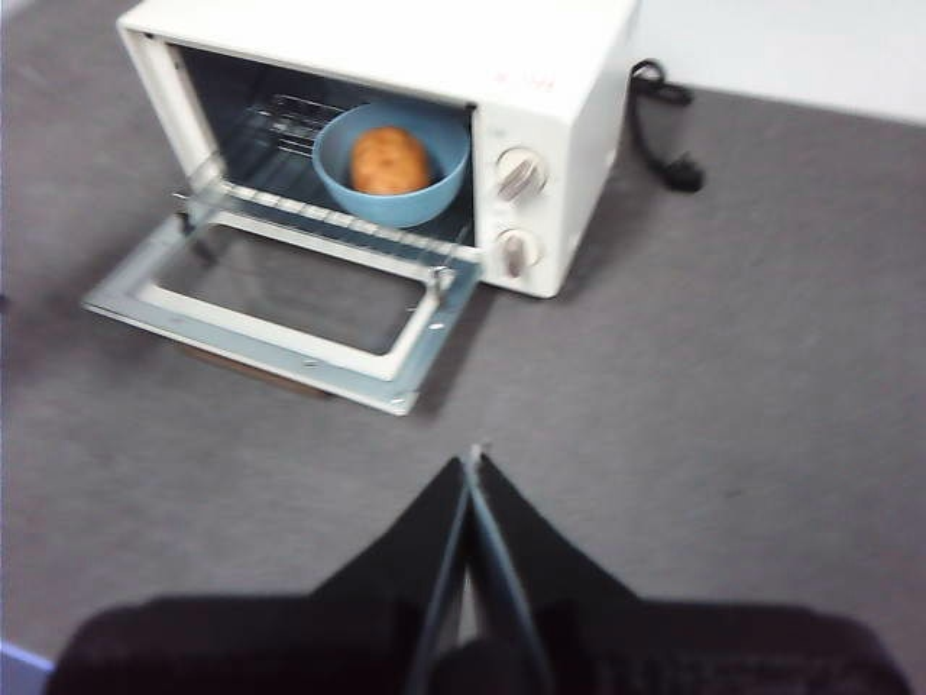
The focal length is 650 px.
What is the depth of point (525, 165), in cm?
44.7
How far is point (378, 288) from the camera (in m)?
0.60
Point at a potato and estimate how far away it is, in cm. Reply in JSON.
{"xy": [392, 161], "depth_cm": 49.0}
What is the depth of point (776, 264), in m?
0.61
